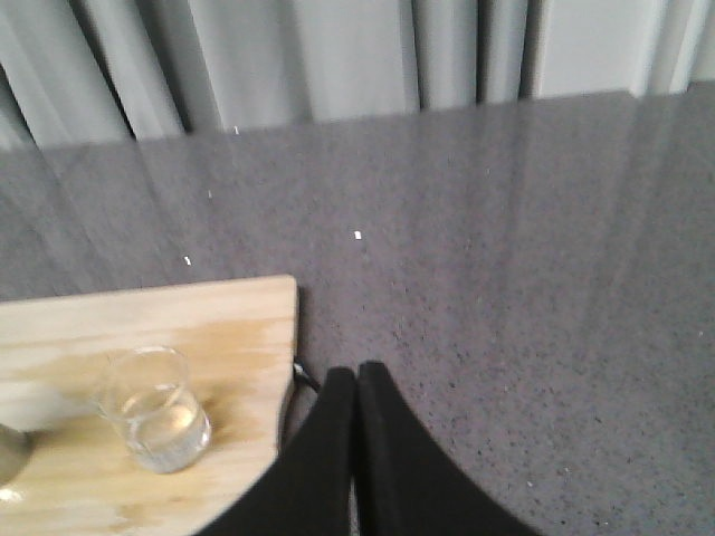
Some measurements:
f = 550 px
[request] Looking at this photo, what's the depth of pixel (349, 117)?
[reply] 68.9 cm.
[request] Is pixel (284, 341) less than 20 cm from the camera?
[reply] No.
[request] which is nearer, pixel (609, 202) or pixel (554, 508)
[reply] Pixel (554, 508).
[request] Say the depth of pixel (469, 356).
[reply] 37.7 cm.
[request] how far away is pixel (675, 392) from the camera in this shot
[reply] 34.1 cm.
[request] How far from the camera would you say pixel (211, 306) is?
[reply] 41.5 cm.
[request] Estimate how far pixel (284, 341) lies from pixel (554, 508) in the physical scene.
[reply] 19.4 cm.
